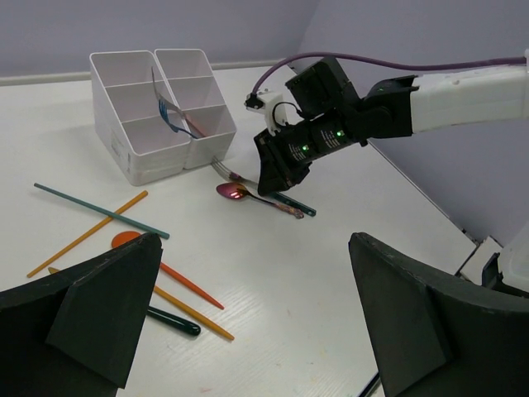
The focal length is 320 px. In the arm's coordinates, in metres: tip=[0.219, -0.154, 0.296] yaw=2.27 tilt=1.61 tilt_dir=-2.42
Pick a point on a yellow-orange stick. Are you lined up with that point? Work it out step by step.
Yellow-orange stick: at (144, 193)
Going straight down, the gripper lands at: (171, 383)
Error right in the picture ≈ -0.090 m
Error up in the picture ≈ 0.248 m
Picture right, in the arm's axes = (cos(yaw), sin(yaw)) = (cos(2.27), sin(2.27)) = (-0.644, 0.765)
Picture up, in the arm's axes = (-sin(yaw), cos(yaw)) = (-0.765, -0.644)
Move = error right * picture right + error up * picture up = -0.090 * (-0.644, 0.765) + 0.248 * (-0.765, -0.644) = (-0.132, -0.229) m
Target = tip + move = (0.219, -0.154) + (-0.132, -0.229) = (0.087, -0.383) m
Length of the move = sqrt((-0.132)^2 + (-0.229)^2) = 0.264 m
Lined up (within 0.02 m)? 0.264 >= 0.02, so no
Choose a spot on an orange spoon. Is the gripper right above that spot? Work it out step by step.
Orange spoon: at (186, 283)
Going straight down, the gripper lands at: (171, 383)
Error right in the picture ≈ -0.004 m
Error up in the picture ≈ 0.118 m
Picture right, in the arm's axes = (cos(yaw), sin(yaw)) = (cos(2.27), sin(2.27)) = (-0.644, 0.765)
Picture up, in the arm's axes = (-sin(yaw), cos(yaw)) = (-0.765, -0.644)
Move = error right * picture right + error up * picture up = -0.004 * (-0.644, 0.765) + 0.118 * (-0.765, -0.644) = (-0.088, -0.079) m
Target = tip + move = (0.219, -0.154) + (-0.088, -0.079) = (0.131, -0.233) m
Length of the move = sqrt((-0.088)^2 + (-0.079)^2) = 0.118 m
Lined up (within 0.02 m)? 0.118 >= 0.02, so no
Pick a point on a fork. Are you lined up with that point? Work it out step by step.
Fork: at (232, 177)
Going straight down, the gripper lands at: (171, 383)
Error right in the picture ≈ 0.042 m
Error up in the picture ≈ 0.329 m
Picture right, in the arm's axes = (cos(yaw), sin(yaw)) = (cos(2.27), sin(2.27)) = (-0.644, 0.765)
Picture up, in the arm's axes = (-sin(yaw), cos(yaw)) = (-0.765, -0.644)
Move = error right * picture right + error up * picture up = 0.042 * (-0.644, 0.765) + 0.329 * (-0.765, -0.644) = (-0.279, -0.180) m
Target = tip + move = (0.219, -0.154) + (-0.279, -0.180) = (-0.060, -0.334) m
Length of the move = sqrt((-0.279)^2 + (-0.180)^2) = 0.332 m
Lined up (within 0.02 m)? 0.332 >= 0.02, so no
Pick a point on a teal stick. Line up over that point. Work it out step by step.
Teal stick: at (100, 210)
Going straight down, the gripper lands at: (171, 383)
Error right in the picture ≈ -0.137 m
Error up in the picture ≈ 0.200 m
Picture right, in the arm's axes = (cos(yaw), sin(yaw)) = (cos(2.27), sin(2.27)) = (-0.644, 0.765)
Picture up, in the arm's axes = (-sin(yaw), cos(yaw)) = (-0.765, -0.644)
Move = error right * picture right + error up * picture up = -0.137 * (-0.644, 0.765) + 0.200 * (-0.765, -0.644) = (-0.065, -0.234) m
Target = tip + move = (0.219, -0.154) + (-0.065, -0.234) = (0.154, -0.388) m
Length of the move = sqrt((-0.065)^2 + (-0.234)^2) = 0.243 m
Lined up to begin with (within 0.02 m)? 0.243 >= 0.02, so no
